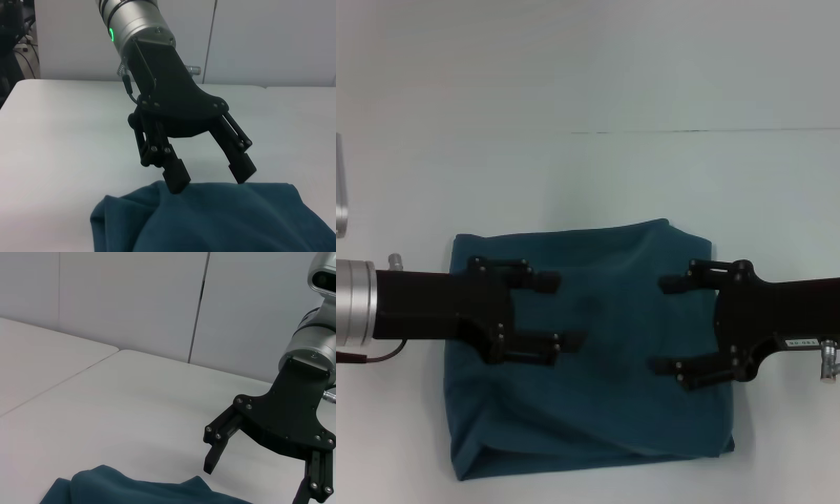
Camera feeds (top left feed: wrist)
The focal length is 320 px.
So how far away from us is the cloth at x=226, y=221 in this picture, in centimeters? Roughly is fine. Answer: about 34 cm
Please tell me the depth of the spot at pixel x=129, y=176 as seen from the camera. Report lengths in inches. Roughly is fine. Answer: about 17 in
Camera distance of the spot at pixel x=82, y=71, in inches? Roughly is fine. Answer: about 30 in
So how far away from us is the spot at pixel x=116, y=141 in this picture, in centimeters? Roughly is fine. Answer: about 50 cm
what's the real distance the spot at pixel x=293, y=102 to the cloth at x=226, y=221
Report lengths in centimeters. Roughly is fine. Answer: about 48 cm
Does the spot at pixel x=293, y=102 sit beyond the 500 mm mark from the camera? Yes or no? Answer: yes
